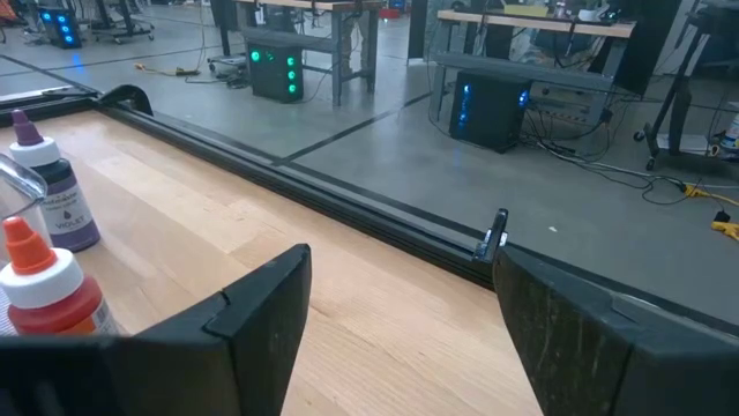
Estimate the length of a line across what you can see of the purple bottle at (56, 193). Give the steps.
True size ≈ 11.8 cm
Edge pixels: (18, 110), (82, 248)
Size in pixels = sqrt((82 - 18)^2 + (248 - 110)^2) = 152 px
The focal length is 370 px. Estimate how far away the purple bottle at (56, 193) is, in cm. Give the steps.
Depth = focal length * true size / size in pixels = 370 * 11.8 / 152 = 28.7 cm
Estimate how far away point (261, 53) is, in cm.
326.3
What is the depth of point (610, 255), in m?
1.74
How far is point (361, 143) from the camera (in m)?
2.63
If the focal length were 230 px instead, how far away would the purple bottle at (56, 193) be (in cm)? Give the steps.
Depth = focal length * true size / size in pixels = 230 * 11.8 / 152 = 17.9 cm
